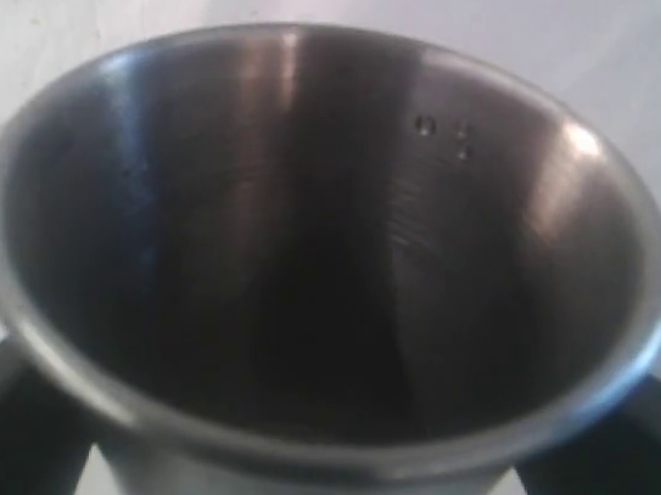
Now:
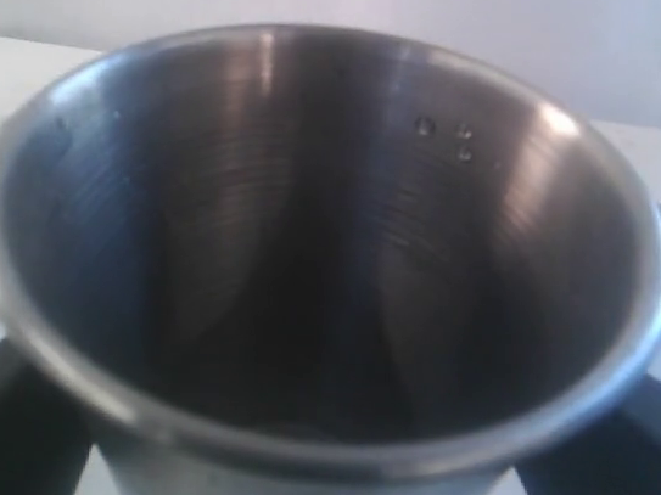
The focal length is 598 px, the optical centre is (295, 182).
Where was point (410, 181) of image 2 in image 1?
moved
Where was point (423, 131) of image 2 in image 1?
moved
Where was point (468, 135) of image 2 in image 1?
moved
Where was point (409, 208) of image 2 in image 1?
moved
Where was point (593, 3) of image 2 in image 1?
out of view
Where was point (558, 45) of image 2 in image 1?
out of view
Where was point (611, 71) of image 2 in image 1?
out of view
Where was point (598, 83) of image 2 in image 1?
out of view
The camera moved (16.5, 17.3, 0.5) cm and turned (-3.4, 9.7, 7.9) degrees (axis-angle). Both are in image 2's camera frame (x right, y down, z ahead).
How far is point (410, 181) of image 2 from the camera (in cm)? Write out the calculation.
Same point in image 1: it moved, so can't triangulate
Depth by eye ~ 12.5 cm
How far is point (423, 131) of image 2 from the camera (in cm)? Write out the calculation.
Same point in image 1: it moved, so can't triangulate
Depth by eye ~ 11.9 cm
